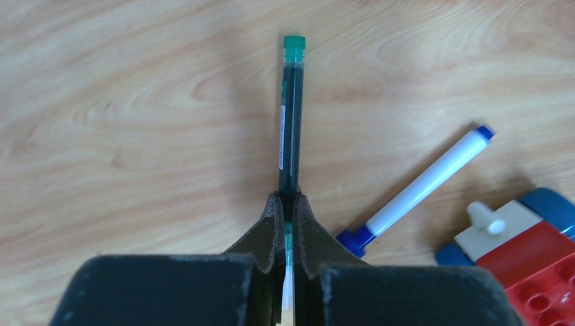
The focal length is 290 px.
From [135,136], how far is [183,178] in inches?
1.22

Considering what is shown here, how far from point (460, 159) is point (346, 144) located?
52mm

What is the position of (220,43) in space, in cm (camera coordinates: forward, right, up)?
(13.0, -3.2, 5.4)

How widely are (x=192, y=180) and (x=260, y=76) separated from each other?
2.52 inches

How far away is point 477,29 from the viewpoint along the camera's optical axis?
0.124 m

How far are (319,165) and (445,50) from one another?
76mm

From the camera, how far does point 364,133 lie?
5.53 inches

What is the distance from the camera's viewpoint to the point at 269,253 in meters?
0.076

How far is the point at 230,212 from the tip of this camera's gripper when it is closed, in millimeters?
34

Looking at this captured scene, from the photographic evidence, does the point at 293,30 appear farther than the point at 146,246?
No

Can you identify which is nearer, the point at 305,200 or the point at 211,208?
the point at 305,200

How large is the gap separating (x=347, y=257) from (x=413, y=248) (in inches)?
3.99

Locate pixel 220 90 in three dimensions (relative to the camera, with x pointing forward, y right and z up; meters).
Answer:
(0.137, -0.034, 0.035)

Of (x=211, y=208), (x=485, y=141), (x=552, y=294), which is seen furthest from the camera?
(x=211, y=208)

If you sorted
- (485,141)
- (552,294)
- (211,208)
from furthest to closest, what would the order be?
(211,208), (485,141), (552,294)

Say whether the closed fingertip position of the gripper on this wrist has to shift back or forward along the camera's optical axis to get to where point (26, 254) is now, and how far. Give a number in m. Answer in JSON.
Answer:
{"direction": "forward", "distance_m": 0.023}

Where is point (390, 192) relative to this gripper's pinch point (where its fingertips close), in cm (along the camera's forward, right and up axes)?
(0.0, 5.1, 0.4)

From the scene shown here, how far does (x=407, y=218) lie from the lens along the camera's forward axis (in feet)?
0.505

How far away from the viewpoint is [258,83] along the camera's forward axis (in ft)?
0.443

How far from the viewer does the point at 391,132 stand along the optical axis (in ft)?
0.458

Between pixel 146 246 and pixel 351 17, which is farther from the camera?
pixel 146 246

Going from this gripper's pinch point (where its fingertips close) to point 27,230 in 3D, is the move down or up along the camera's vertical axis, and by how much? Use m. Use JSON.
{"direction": "down", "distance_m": 0.020}

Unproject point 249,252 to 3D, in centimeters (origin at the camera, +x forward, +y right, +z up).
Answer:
(7.9, -1.2, -2.3)

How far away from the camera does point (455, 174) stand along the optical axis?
0.145 meters

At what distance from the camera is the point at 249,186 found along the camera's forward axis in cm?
15.2

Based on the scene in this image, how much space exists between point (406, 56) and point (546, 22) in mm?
58

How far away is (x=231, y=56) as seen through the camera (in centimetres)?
13.2
